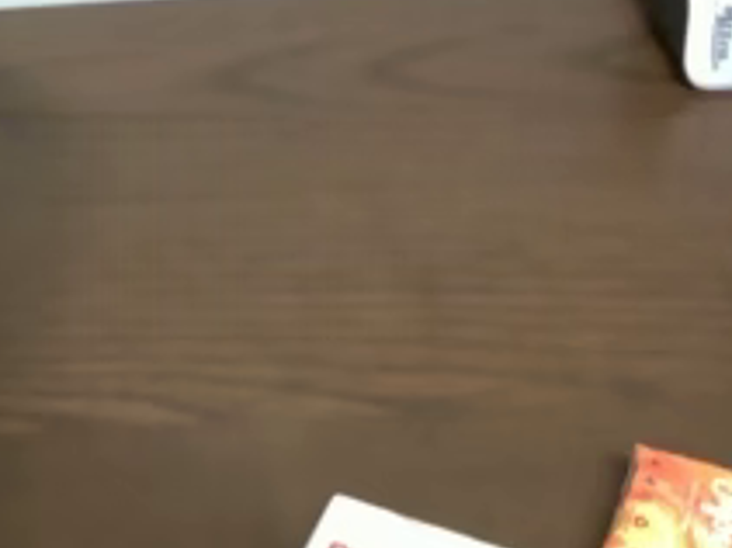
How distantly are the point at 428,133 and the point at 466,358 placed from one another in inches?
5.99

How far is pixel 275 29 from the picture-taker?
641 millimetres

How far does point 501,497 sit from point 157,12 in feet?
1.260

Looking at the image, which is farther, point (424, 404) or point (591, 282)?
point (591, 282)

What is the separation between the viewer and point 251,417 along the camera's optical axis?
1.413 ft

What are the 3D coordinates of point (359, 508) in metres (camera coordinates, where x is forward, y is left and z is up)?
(0.372, 0.003, -0.077)

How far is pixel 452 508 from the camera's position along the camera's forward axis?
402mm

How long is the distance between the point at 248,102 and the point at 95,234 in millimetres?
120

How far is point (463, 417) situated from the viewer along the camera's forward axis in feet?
1.417

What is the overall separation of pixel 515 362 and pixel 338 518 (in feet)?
0.387

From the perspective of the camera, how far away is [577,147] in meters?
0.555

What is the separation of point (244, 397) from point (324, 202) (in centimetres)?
12.2

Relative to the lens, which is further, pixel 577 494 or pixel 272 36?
pixel 272 36

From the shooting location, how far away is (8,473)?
40.9 centimetres

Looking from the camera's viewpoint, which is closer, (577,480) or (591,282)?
(577,480)

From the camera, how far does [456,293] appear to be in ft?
1.581

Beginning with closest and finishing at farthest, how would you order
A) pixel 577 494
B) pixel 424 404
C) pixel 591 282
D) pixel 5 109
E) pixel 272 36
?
pixel 577 494 → pixel 424 404 → pixel 591 282 → pixel 5 109 → pixel 272 36

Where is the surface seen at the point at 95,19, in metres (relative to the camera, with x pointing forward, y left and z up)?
(0.653, 0.160, 0.150)

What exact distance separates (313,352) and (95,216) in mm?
136

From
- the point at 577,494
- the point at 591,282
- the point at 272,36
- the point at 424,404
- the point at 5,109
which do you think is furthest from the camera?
the point at 272,36

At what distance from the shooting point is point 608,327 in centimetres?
46.8

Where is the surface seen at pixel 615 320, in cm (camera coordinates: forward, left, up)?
(47.0, -10.1, -1.9)

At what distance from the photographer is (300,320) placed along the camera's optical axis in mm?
469
